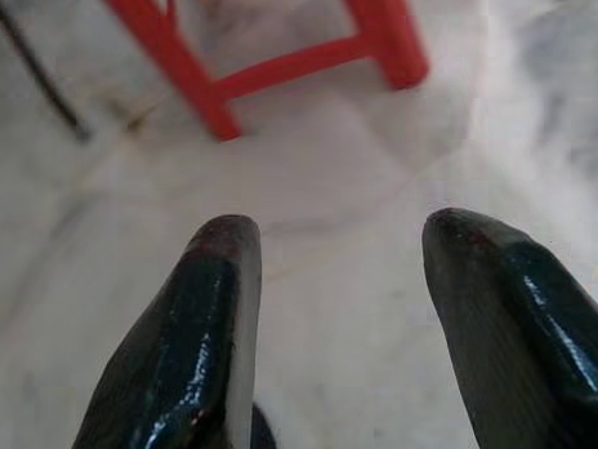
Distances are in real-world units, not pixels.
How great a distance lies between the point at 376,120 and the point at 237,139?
0.225 metres

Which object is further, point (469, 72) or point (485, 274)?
point (469, 72)

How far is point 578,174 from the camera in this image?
673mm

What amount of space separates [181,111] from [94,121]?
6.84 inches

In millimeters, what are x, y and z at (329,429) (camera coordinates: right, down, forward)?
(38, 260, 685)

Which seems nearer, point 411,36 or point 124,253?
point 411,36

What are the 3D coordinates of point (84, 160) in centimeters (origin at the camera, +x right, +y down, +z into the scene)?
(-38.2, -11.4, 91.1)

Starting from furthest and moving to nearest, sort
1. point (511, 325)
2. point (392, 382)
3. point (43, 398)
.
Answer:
1. point (43, 398)
2. point (392, 382)
3. point (511, 325)

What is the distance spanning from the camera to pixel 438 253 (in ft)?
0.308

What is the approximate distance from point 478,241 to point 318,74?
2.566 feet

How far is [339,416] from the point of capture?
0.684 metres

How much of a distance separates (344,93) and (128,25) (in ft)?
1.153

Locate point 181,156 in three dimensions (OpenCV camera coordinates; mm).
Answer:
(-198, -113, 862)

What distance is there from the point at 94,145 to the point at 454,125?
1.993 feet

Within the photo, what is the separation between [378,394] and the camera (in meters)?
0.676

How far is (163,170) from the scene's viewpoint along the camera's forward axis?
2.839 feet

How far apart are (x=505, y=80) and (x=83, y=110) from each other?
71.5 cm

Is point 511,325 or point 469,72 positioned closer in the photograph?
point 511,325

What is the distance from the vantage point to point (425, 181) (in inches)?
28.78

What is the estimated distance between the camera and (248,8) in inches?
34.00

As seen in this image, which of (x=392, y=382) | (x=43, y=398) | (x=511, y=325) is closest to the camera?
(x=511, y=325)

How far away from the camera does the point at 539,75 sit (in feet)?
2.338

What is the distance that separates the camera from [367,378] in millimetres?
684
